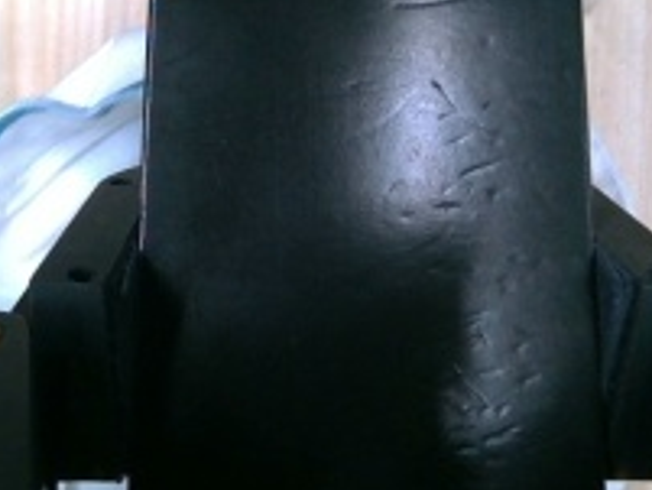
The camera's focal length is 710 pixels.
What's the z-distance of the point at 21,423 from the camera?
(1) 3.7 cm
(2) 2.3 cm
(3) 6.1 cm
3
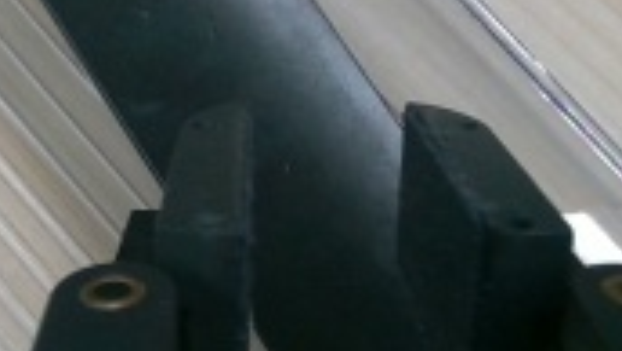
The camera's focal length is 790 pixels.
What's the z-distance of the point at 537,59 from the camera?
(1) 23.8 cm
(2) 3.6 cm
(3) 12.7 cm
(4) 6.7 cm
1
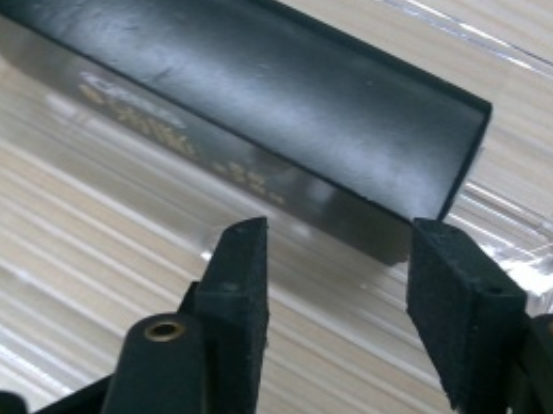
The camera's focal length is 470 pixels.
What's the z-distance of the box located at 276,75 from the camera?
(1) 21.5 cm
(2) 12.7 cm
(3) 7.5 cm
2
